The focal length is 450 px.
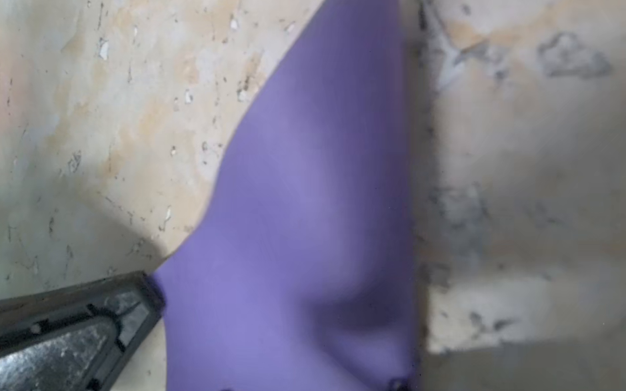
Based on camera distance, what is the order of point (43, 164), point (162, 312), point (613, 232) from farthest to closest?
point (43, 164), point (162, 312), point (613, 232)

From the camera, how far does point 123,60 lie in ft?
0.529

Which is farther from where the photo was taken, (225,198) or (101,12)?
(101,12)

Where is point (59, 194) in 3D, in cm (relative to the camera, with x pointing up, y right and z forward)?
(0.1, -12.1, 20.9)

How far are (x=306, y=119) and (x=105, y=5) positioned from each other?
115 millimetres

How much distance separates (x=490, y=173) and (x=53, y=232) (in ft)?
0.688

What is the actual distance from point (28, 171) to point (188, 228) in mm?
143

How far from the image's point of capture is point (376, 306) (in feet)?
0.323

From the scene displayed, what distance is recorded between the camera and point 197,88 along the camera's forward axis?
135 millimetres

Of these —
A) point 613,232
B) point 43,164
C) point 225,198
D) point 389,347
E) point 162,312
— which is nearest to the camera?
point 613,232

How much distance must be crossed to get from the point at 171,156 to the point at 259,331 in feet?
0.201

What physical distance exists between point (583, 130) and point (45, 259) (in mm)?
242

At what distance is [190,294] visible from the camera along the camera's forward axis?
0.144 m

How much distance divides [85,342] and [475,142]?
0.130 meters

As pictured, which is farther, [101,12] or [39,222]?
[39,222]

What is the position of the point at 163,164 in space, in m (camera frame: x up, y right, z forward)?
(0.010, -0.051, 0.151)

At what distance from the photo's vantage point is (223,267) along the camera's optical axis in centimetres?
13.1

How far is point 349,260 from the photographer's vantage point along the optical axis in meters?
0.100

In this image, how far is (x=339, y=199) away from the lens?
100mm

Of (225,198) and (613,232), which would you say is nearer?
(613,232)

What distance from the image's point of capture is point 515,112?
0.261ft

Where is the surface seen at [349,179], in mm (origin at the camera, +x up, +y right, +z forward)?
(4, 8, 97)

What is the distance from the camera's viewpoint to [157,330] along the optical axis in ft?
0.532
